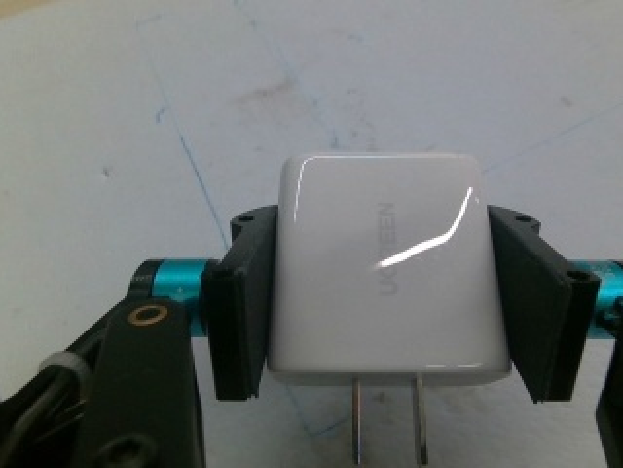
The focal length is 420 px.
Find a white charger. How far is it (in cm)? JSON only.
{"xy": [386, 316], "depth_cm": 7.5}
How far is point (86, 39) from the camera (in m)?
0.213
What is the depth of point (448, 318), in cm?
7.5
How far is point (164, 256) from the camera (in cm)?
15.0
